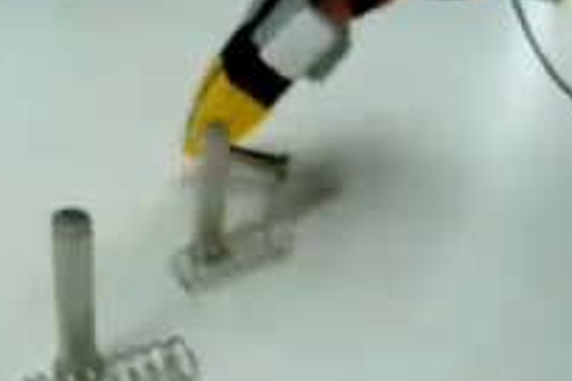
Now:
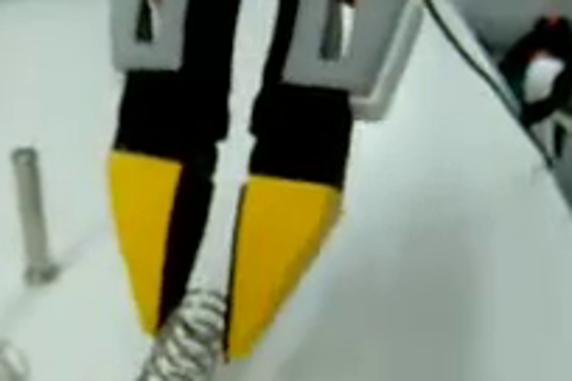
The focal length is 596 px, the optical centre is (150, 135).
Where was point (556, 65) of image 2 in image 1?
out of view
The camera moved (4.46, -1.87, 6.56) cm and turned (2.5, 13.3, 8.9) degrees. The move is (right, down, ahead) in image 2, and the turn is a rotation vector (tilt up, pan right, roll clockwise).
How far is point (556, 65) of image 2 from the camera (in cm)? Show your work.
Same point in image 1: out of view, so can't triangulate
Depth: about 84.2 cm
